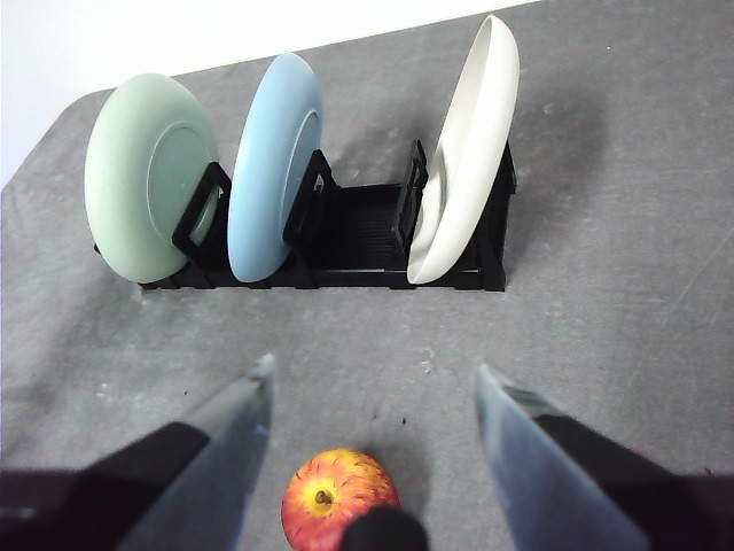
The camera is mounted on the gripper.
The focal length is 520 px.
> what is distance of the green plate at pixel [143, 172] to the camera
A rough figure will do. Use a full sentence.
The range from the camera to the green plate is 0.43m.
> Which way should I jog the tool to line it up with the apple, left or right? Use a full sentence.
For alignment with the apple, the direction of travel is left.
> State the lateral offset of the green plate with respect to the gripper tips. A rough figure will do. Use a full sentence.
The horizontal offset in the image from the tool tip to the green plate is 0.19m left.
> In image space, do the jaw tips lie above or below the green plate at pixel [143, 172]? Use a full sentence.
In the camera image, the jaw tips are below the green plate at pixel [143, 172].
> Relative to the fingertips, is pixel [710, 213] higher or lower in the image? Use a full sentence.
Pixel [710, 213] is higher in the image.
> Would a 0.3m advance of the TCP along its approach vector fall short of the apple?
No.
